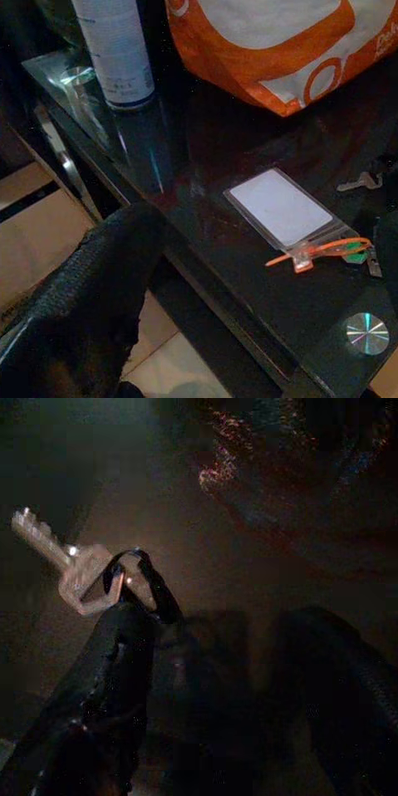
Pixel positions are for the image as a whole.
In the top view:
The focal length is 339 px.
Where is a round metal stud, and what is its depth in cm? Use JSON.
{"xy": [367, 334], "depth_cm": 23.2}
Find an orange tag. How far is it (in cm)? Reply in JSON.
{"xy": [320, 250], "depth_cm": 25.6}
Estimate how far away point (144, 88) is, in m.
0.395
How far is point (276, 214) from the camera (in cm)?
29.0
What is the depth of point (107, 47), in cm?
34.2
